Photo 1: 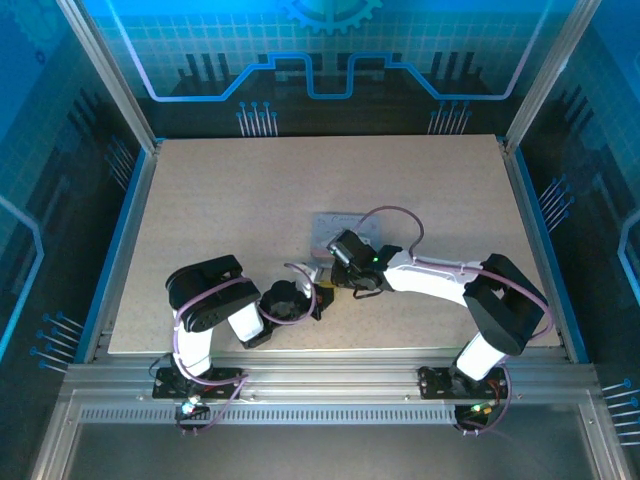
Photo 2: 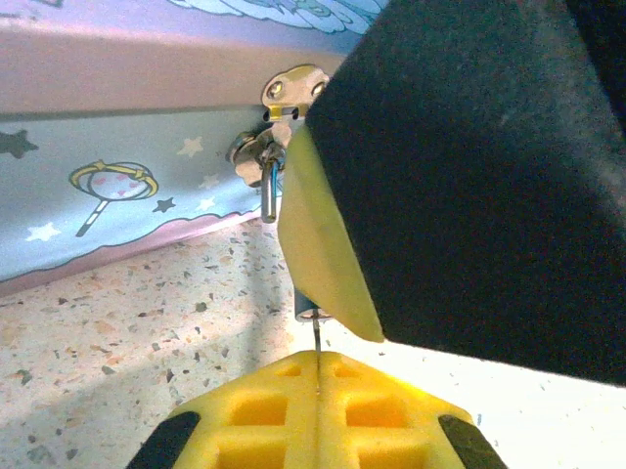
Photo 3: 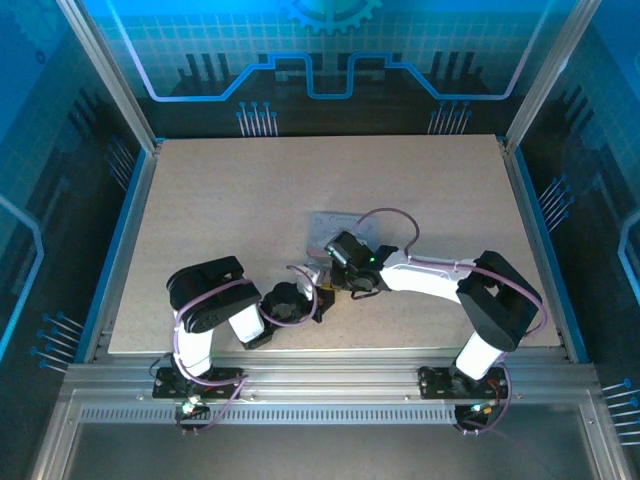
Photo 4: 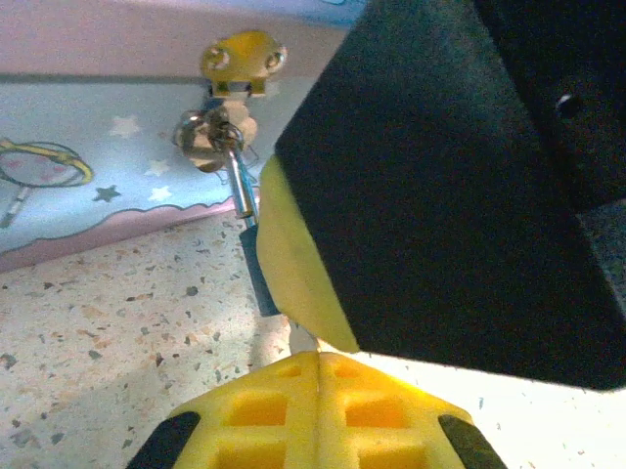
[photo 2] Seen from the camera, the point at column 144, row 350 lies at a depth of 104 millimeters.
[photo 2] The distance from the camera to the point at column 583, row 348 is 40 millimeters.
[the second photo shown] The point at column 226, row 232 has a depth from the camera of 142 millimeters.
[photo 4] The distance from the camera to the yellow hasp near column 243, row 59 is 85 millimeters.
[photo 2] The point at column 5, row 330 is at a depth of 92 millimeters.
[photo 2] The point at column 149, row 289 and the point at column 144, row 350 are 19 millimeters apart.
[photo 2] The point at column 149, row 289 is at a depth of 115 millimeters.
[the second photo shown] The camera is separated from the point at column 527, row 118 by 39 millimeters.
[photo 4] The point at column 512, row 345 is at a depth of 45 millimeters.
